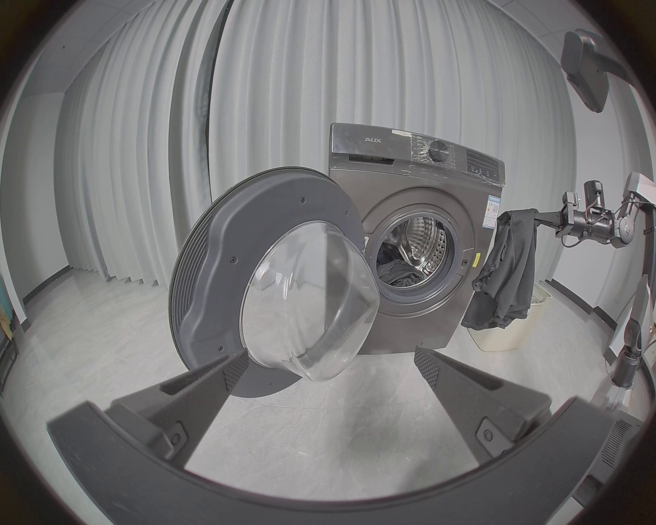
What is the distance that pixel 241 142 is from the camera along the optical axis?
31.56 inches

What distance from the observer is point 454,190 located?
43.4cm

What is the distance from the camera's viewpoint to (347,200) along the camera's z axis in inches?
13.58

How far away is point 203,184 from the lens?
0.864 meters

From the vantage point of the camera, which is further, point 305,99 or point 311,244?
point 305,99

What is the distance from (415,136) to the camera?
0.385m

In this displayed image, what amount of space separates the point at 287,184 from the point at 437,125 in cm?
119.9

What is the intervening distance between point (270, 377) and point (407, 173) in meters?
0.571

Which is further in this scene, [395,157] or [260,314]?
[395,157]

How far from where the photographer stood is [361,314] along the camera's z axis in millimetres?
332

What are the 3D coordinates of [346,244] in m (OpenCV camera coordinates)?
(0.034, -0.030, 0.322)

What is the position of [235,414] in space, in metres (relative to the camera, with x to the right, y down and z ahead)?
(-0.313, 0.521, 0.441)

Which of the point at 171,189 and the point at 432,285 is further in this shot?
the point at 171,189

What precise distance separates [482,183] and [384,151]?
0.344m

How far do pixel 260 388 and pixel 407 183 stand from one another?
58.2 centimetres

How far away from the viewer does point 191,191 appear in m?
0.837

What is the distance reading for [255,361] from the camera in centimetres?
24.5

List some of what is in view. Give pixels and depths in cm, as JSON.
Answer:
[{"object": "open door", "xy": [273, 274], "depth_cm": 22.7}]
